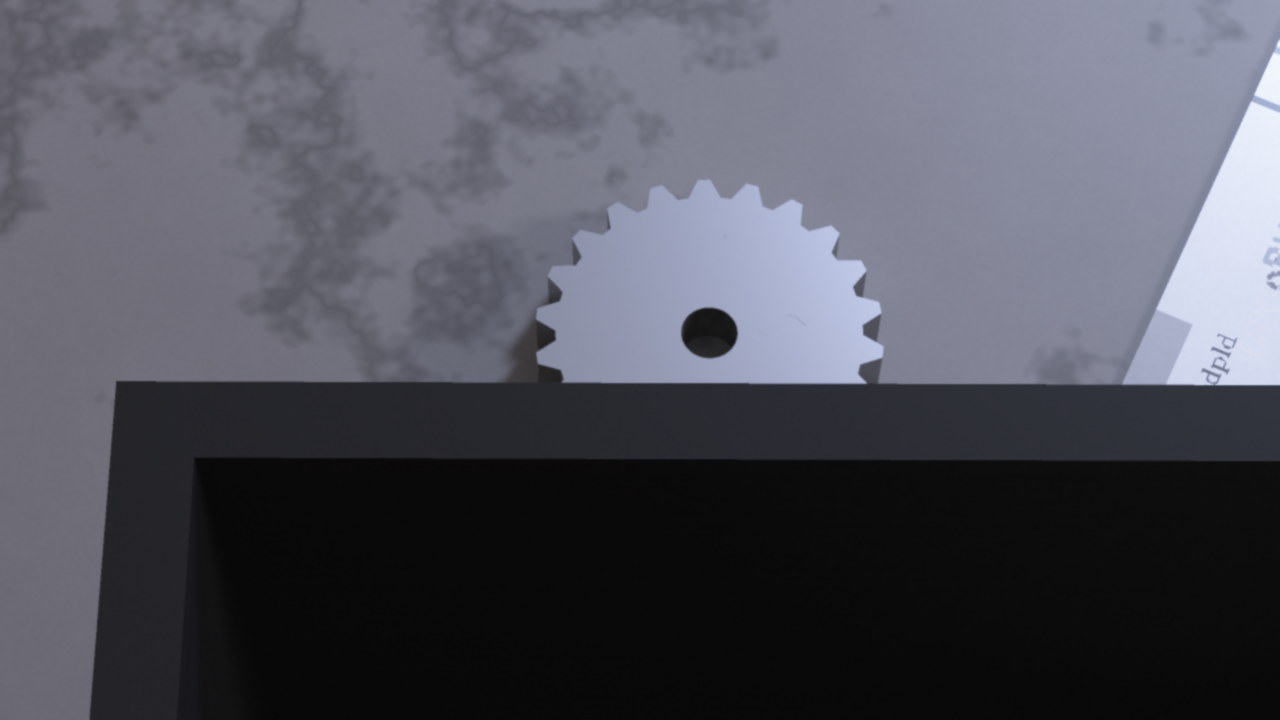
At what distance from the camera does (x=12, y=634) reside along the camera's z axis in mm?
464

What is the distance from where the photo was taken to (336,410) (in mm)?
348

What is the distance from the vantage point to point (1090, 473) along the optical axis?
0.35 m

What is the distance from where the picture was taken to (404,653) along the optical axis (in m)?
0.40

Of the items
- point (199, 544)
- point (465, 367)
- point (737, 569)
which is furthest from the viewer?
point (465, 367)

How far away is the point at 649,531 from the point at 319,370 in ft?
0.43

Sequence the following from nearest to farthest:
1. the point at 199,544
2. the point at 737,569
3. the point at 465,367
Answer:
the point at 199,544, the point at 737,569, the point at 465,367

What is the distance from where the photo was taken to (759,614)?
38.7cm

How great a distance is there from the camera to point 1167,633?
393 mm

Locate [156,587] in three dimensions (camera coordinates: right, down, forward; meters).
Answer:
(-0.051, 0.024, 0.339)

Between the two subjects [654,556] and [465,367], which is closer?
[654,556]

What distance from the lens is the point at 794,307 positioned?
0.48 metres

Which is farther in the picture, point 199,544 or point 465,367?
point 465,367

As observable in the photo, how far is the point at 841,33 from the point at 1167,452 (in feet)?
0.58

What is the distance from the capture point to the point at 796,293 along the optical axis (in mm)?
477

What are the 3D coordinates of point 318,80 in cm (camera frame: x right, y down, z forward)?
(-5.1, -4.4, 50.4)

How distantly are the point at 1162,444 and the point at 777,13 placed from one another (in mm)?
179

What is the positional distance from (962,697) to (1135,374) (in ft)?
0.28

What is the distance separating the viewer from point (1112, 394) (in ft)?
1.14

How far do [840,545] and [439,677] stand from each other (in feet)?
0.22

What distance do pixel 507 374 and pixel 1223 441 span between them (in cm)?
15.9

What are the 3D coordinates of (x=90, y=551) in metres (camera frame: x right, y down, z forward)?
(-0.081, 0.028, 0.469)
